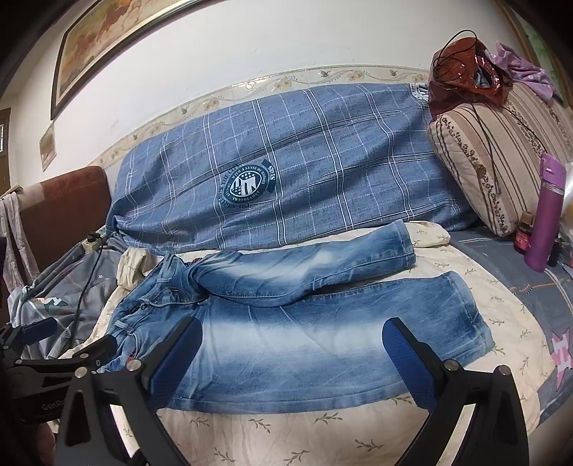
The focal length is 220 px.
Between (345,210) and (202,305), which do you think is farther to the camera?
(345,210)

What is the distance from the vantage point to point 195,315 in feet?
1.10

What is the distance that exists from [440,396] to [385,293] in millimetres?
242

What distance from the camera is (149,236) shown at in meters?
0.55

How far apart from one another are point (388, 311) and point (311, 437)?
0.17 meters

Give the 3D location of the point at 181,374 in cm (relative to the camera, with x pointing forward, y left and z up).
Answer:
(8.0, 5.0, -5.5)

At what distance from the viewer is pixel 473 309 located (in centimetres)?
18.7

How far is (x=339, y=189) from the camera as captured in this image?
19.71 inches

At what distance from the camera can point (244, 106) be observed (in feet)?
1.76

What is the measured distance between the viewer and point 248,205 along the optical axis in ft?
1.73

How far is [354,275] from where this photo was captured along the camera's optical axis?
304 millimetres

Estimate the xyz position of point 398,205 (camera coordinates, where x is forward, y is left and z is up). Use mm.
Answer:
(466, -254, 110)

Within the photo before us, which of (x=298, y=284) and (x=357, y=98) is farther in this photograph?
(x=357, y=98)

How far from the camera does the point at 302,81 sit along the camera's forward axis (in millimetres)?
666

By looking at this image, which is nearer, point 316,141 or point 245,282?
point 245,282

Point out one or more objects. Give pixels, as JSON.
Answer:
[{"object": "purple bottle", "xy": [546, 214]}, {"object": "striped pillow", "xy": [494, 161]}]

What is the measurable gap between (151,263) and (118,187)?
1.105ft

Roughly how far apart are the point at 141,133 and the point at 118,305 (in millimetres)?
849
